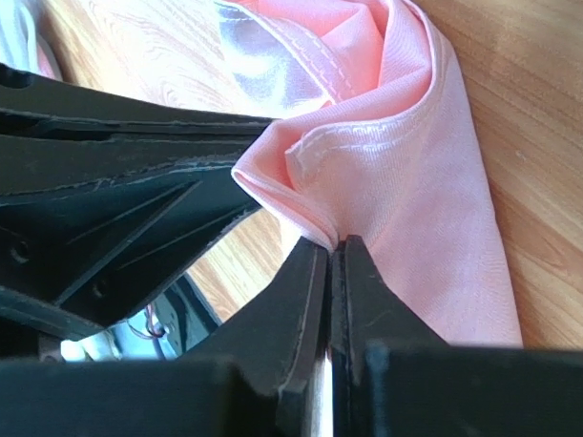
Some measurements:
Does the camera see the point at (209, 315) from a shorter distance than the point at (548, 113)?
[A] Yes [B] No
[B]
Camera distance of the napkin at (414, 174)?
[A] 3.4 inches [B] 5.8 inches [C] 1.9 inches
[B]
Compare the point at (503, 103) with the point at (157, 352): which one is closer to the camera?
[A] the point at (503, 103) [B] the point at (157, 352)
[A]
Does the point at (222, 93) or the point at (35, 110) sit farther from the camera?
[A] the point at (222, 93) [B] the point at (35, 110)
[A]
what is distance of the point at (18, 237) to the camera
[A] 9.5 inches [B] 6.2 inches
[B]
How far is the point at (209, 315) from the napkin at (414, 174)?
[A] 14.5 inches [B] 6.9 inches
[A]
